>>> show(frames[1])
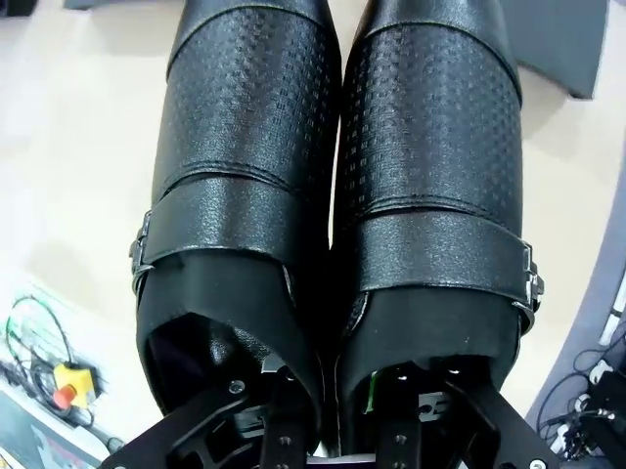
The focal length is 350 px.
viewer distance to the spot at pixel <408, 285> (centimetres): 8.9
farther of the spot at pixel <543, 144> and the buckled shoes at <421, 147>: spot at pixel <543, 144>
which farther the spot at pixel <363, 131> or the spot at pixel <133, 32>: spot at pixel <133, 32>
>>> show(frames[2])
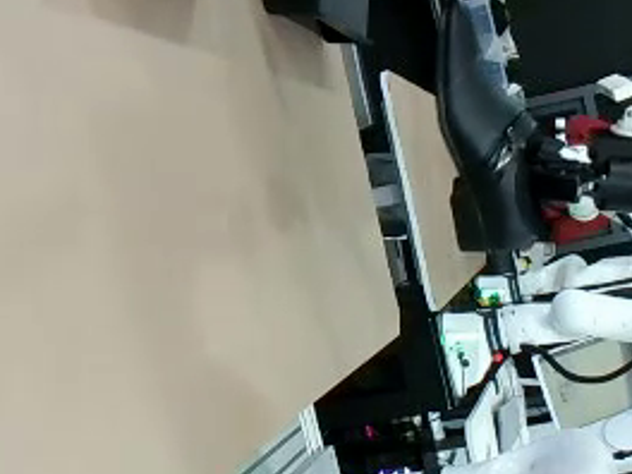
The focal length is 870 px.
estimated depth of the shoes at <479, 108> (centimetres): 85.0
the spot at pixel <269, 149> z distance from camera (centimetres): 86.7
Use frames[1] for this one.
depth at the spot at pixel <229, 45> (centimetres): 10.5
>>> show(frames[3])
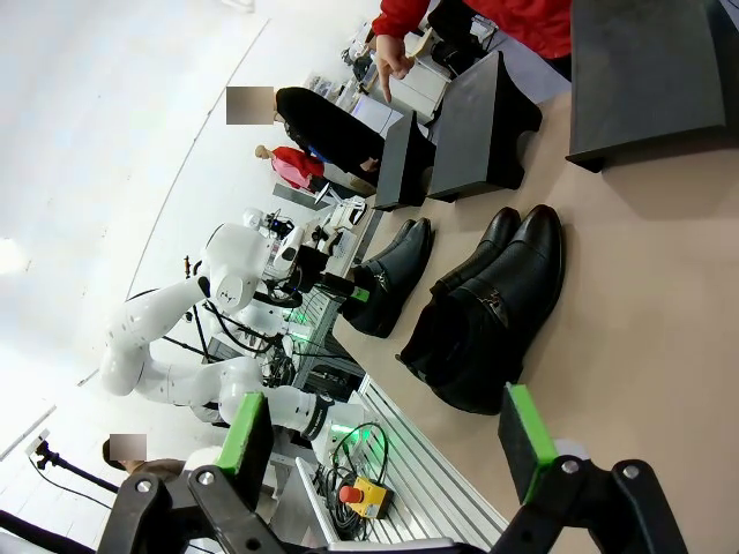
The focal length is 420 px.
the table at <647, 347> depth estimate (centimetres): 31.2
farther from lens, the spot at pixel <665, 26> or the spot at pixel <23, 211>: spot at pixel <23, 211>
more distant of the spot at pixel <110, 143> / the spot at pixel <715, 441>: spot at pixel <110, 143>
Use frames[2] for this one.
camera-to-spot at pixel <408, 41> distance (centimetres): 503.4
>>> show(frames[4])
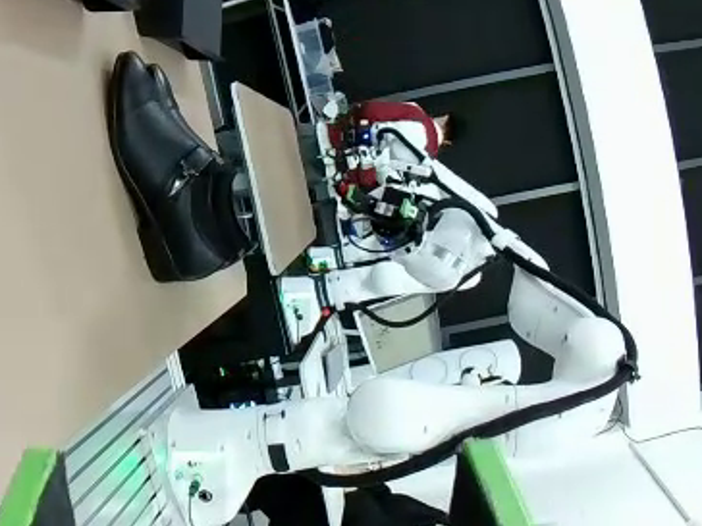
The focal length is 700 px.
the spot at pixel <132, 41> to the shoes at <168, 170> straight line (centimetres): 23.3
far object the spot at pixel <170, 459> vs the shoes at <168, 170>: spot at pixel <170, 459>
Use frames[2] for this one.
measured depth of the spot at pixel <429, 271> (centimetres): 213.2
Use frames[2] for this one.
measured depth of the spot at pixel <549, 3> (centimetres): 457.0
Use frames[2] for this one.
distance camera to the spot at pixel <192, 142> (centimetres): 69.8
